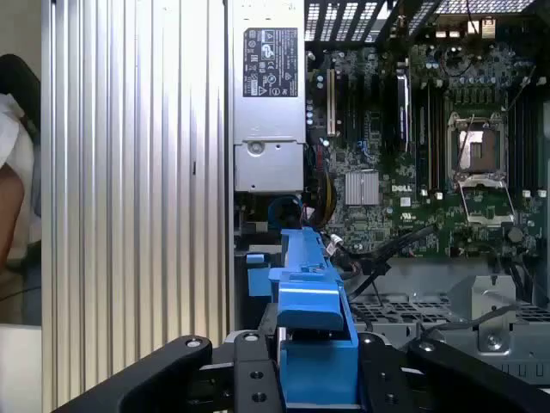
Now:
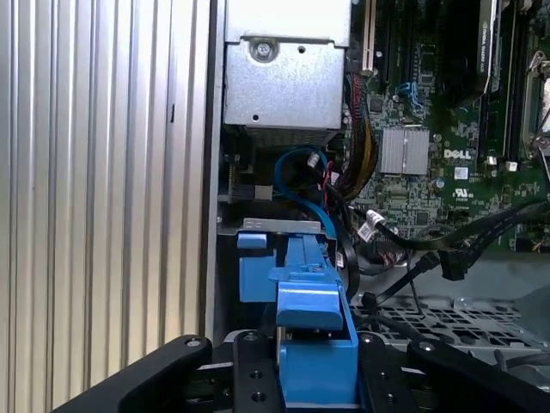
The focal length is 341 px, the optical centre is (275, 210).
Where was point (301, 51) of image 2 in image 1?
[277, 147]
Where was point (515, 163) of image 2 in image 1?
[441, 194]
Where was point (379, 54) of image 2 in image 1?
[339, 122]
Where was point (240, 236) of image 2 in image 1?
[247, 256]
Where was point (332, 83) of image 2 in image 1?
[297, 164]
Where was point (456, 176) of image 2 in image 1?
[402, 204]
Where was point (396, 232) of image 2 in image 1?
[361, 247]
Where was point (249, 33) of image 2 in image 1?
[247, 138]
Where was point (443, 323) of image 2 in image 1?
[395, 311]
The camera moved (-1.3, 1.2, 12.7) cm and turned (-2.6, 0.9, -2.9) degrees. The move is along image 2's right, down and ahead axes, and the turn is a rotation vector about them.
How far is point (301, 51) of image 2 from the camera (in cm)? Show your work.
Same point in image 1: (277, 147)
Lens distortion: small
Without the rotation = (277, 147) rotated by (2.6, -0.9, 2.9) degrees = (275, 131)
Shift in y = 131 - 51 = 80 px
Pixels from centre = 131 - 210 = -79 px
Depth = (focal length × move down - pixels from centre × move ahead) / shift = (341 × 1.2 - (-79) × 12.7) / 80 = (409.2 - (-1003.3)) / 80 = 1412.5 / 80 = 17.7 cm
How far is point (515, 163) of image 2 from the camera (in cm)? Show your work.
Same point in image 1: (441, 194)
Lens distortion: small
Without the rotation = (441, 194) rotated by (2.6, -0.9, 2.9) degrees = (436, 187)
Shift in x = 436 - 515 = -79 px
Pixels from centre = 436 - 275 = 161 px
Depth = (focal length × move right - pixels from centre × move ahead) / shift = (341 × (-1.3) - 161 × 12.7) / (-79) = (-443.3 - 2044.7) / (-79) = -2488 / (-79) = 31.5 cm
